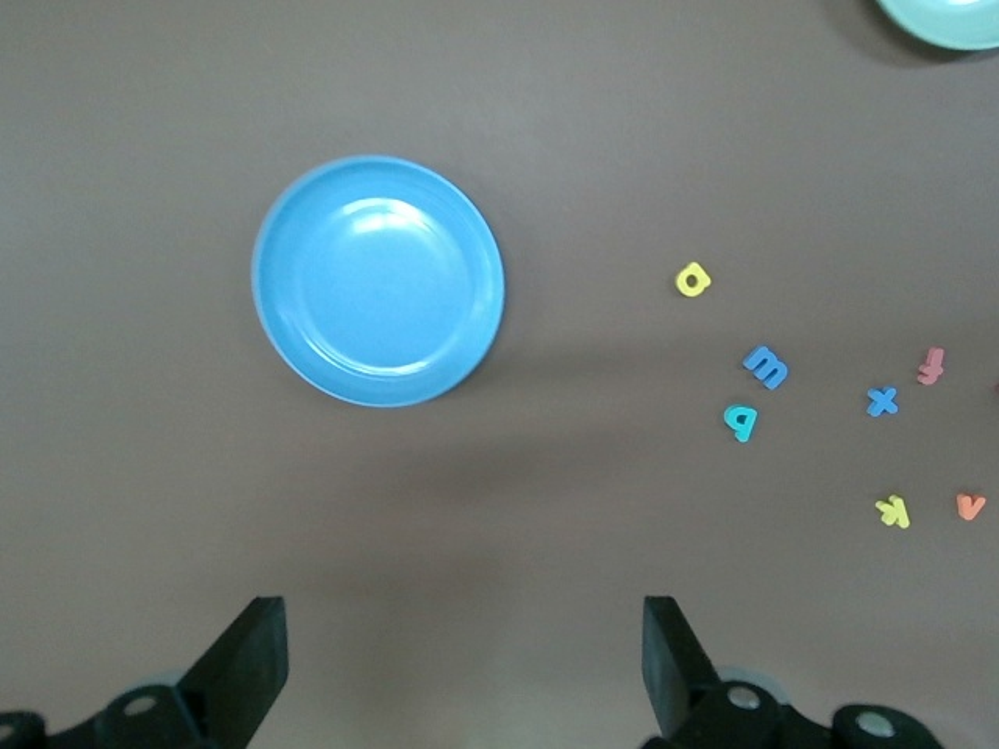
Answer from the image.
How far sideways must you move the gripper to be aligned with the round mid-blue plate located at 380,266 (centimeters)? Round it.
left by 9
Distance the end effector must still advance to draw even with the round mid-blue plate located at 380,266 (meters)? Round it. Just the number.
0.34
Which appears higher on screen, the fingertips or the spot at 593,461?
the spot at 593,461
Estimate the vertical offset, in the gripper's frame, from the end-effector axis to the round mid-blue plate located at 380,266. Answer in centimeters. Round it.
up by 13
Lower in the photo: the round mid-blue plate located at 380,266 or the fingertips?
the fingertips
